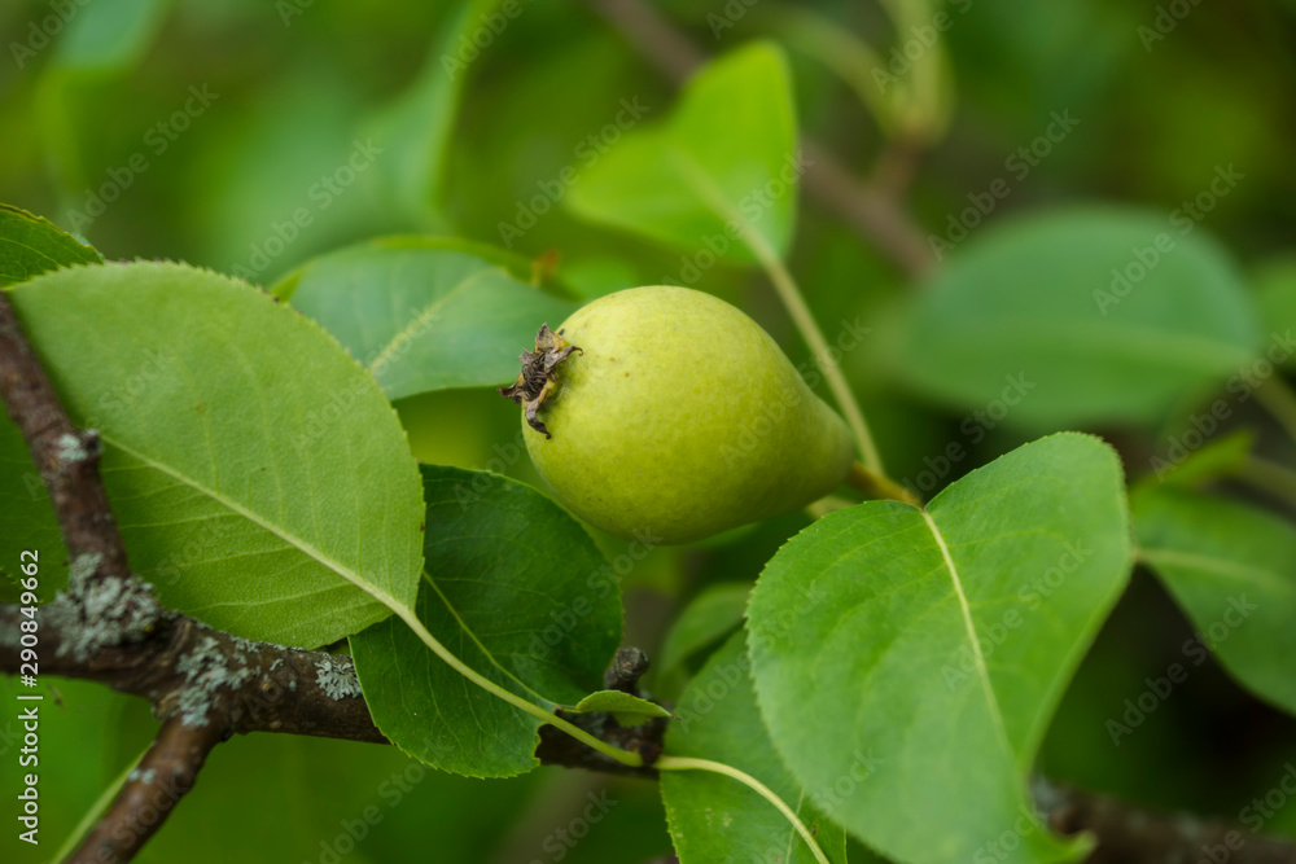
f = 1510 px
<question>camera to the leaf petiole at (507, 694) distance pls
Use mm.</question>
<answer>205 mm.</answer>
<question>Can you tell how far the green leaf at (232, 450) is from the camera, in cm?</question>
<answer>19.8 cm.</answer>
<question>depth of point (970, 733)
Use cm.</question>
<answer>17.1 cm.</answer>
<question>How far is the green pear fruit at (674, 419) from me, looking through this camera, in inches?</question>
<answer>7.6 in.</answer>
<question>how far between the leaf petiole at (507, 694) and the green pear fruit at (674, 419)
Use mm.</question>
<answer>45 mm.</answer>
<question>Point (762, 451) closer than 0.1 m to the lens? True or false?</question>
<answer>False.</answer>
